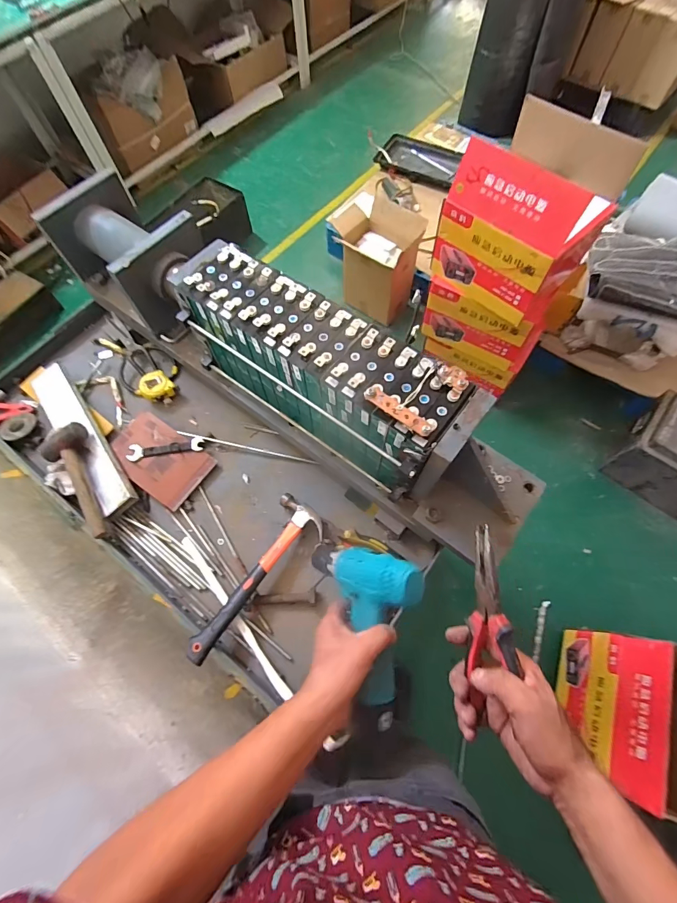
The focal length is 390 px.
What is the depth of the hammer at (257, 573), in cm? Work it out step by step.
Opposite edges: (300, 504), (199, 665)
Physical size parallel to the image plane ~ 35.1 cm
Apparent size = sqrt((300 - 199)**2 + (665 - 504)**2) = 190 px
Depth = focal length * physical size / apparent size = 390 * 35.1 / 190 = 72.0 cm
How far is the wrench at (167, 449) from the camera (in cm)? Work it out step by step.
Opposite edges: (126, 455), (207, 443)
Physical size parallel to the image plane ~ 17.7 cm
Apparent size = sqrt((207 - 126)**2 + (455 - 443)**2) = 82 px
Depth = focal length * physical size / apparent size = 390 * 17.7 / 82 = 84.2 cm
